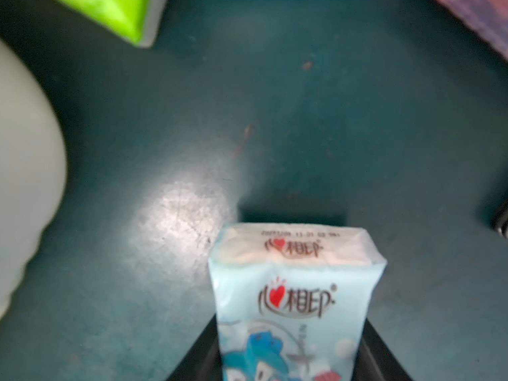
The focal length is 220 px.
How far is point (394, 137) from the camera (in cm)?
8.7
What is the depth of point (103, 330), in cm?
10.7
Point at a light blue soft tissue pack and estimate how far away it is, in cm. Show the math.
Location: (295, 276)
Opposite edges: (216, 307), (367, 307)
Size in the image = 367 - 216 = 151 px
True size: about 4.3 cm
Distance = focal length * true size / size in the image = 220 * 4.3 / 151 = 6.3 cm
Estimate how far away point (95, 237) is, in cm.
9.4
